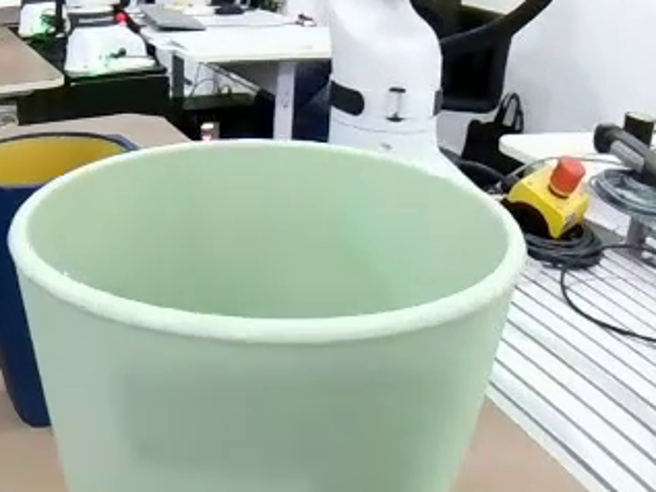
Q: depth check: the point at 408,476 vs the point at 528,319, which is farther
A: The point at 528,319 is farther.
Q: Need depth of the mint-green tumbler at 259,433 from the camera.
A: The mint-green tumbler at 259,433 sits about 3.6 inches away.
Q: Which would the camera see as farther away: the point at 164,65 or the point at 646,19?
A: It would be the point at 646,19.
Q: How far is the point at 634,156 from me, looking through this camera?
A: Its depth is about 38.8 inches.
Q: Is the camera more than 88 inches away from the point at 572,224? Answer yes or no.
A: No
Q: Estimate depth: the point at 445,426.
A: 4.1 inches, roughly.
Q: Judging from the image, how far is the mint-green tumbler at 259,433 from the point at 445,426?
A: About 1.1 inches.
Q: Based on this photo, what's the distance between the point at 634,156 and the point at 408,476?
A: Approximately 38.9 inches.
